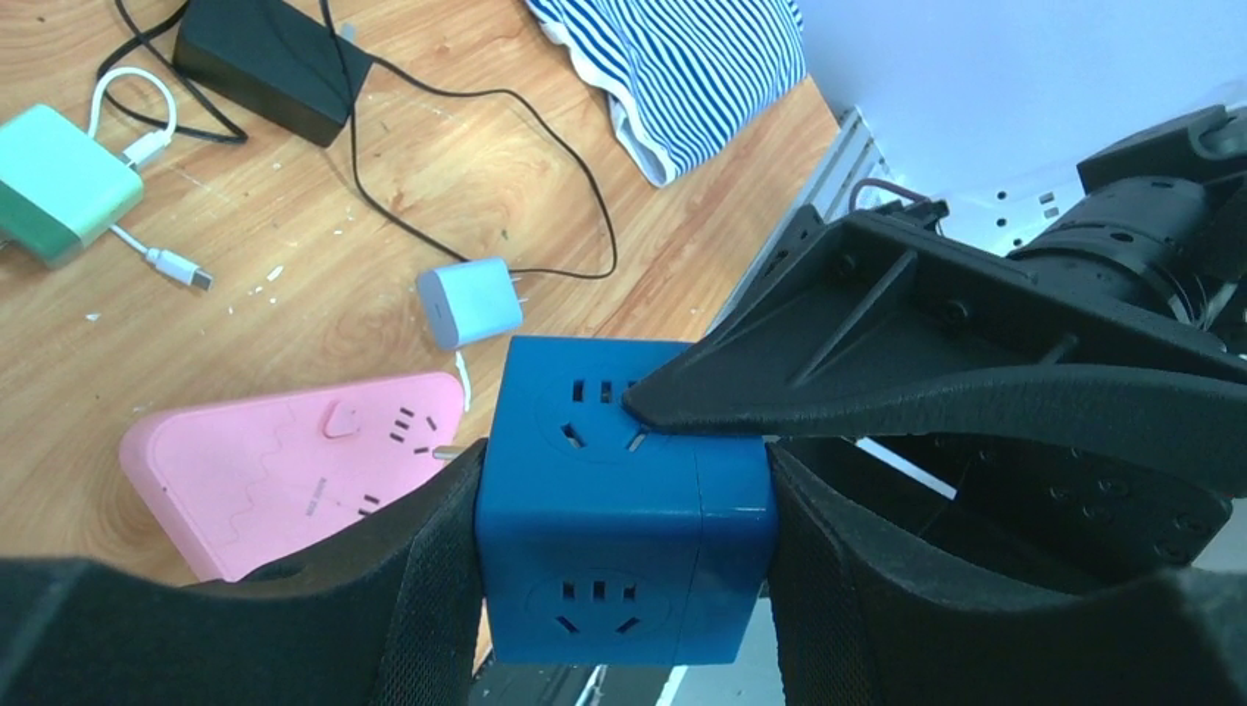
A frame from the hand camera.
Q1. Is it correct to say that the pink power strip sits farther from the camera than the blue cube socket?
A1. yes

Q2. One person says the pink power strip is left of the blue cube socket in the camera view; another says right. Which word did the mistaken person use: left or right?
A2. right

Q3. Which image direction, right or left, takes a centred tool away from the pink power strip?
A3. right

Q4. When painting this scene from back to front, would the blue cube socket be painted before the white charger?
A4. no

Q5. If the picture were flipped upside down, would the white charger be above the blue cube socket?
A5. no

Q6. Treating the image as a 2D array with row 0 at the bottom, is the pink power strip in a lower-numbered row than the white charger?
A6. yes

